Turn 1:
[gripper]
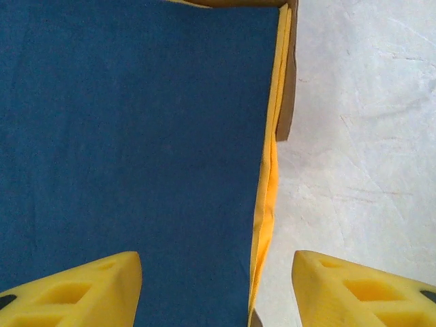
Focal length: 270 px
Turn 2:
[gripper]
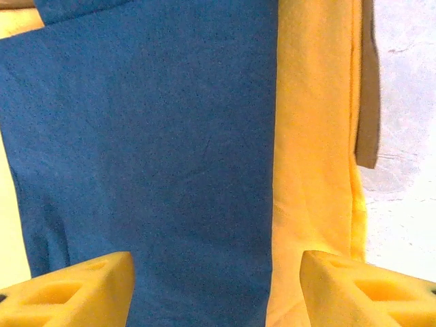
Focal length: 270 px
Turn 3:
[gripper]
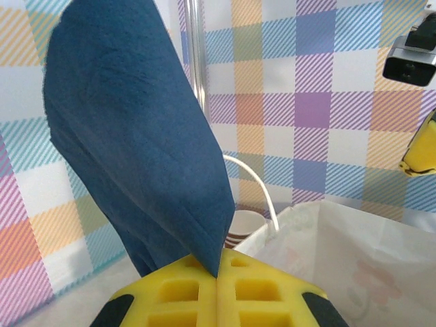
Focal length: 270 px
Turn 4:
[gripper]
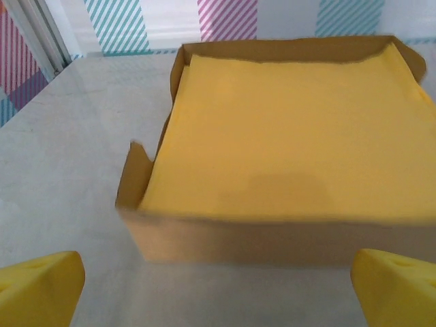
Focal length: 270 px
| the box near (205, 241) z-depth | 14.2cm |
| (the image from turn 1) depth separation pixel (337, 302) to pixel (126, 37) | 5.7cm |
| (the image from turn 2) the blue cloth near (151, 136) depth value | 10.4cm |
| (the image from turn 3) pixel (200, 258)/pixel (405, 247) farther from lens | pixel (405, 247) |
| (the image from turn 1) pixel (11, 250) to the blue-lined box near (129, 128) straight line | 7.4cm |
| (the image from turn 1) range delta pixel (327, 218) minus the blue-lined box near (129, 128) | 5.1cm |
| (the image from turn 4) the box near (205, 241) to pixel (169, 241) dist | 2.0cm |
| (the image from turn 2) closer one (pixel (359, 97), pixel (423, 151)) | pixel (359, 97) |
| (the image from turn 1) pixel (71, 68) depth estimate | 11.7cm |
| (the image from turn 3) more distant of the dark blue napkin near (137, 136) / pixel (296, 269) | pixel (296, 269) |
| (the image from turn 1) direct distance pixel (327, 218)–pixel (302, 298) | 9.8cm |
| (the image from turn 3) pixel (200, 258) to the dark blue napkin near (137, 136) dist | 3.7cm |
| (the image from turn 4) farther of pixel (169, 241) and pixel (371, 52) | pixel (371, 52) |
